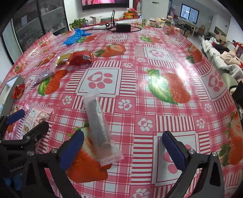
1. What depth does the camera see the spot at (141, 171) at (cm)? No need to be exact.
About 9 centimeters
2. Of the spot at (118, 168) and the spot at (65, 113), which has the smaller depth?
The spot at (118, 168)
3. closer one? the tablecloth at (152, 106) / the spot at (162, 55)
The tablecloth at (152, 106)
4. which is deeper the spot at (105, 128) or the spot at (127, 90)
The spot at (127, 90)
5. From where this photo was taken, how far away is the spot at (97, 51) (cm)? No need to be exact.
About 22 centimeters
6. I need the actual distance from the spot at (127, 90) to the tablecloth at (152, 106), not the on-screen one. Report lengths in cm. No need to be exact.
About 5 centimeters
